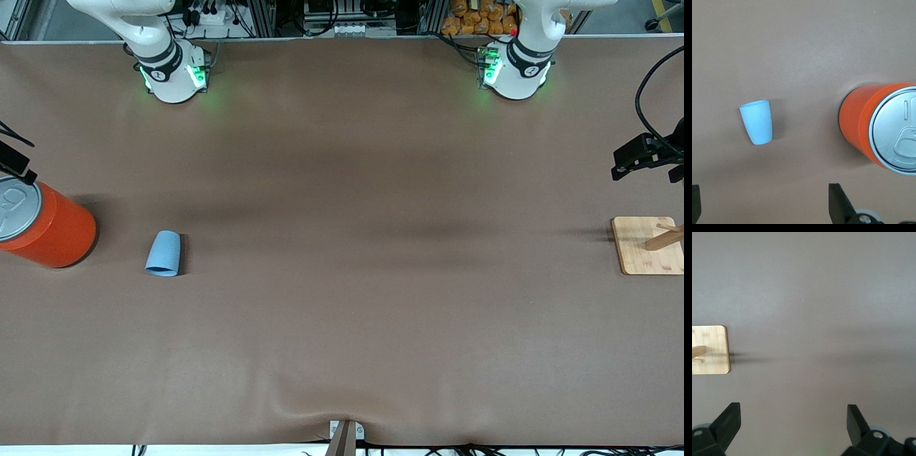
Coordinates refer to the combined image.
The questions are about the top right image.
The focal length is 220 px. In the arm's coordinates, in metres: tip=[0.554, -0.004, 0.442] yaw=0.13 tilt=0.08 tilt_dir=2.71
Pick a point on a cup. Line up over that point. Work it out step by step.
Cup: at (890, 127)
Going straight down, the gripper lands at: (785, 117)
Error right in the picture ≈ 0.199 m
Error up in the picture ≈ 0.005 m (as if seen from straight overhead; perspective puts the point's pixel below the landing spot)
Picture right, in the arm's axes = (cos(yaw), sin(yaw)) = (cos(0.13), sin(0.13)) = (0.992, 0.130)
Picture up, in the arm's axes = (-sin(yaw), cos(yaw)) = (-0.130, 0.992)
Move = error right × picture right + error up × picture up = 0.199 × (0.992, 0.130) + 0.005 × (-0.130, 0.992) = (0.197, 0.031) m
Goal = tip + move = (0.554, -0.004) + (0.197, 0.031) = (0.751, 0.027) m
Length of the move = √(0.197² + 0.031²) = 0.199 m
Lined up before the move (within 0.02 m)? 0.199 ≥ 0.02, so no
